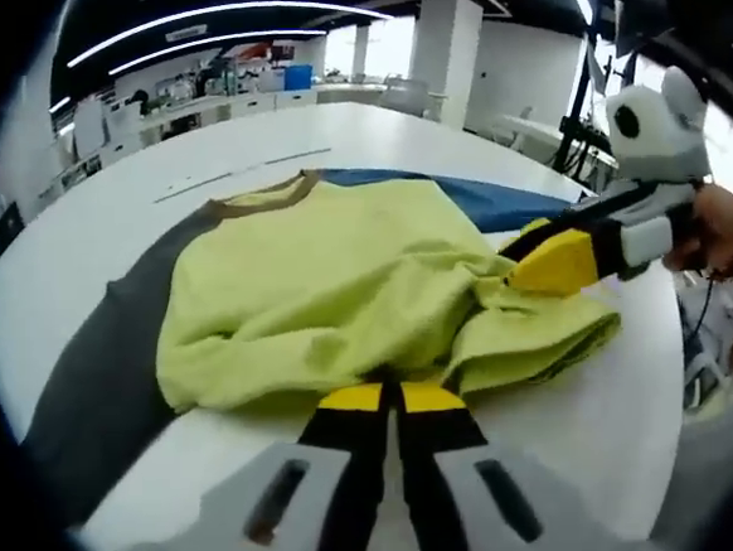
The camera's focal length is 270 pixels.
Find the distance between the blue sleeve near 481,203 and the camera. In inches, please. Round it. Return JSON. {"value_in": 11}
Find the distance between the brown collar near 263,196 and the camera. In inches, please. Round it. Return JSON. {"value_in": 10}
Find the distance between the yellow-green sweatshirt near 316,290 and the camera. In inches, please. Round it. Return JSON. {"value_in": 6}
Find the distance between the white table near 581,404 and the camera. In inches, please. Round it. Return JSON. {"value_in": 4}
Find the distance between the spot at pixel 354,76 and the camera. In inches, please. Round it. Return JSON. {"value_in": 162}
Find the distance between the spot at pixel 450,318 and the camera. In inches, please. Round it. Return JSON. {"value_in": 5}
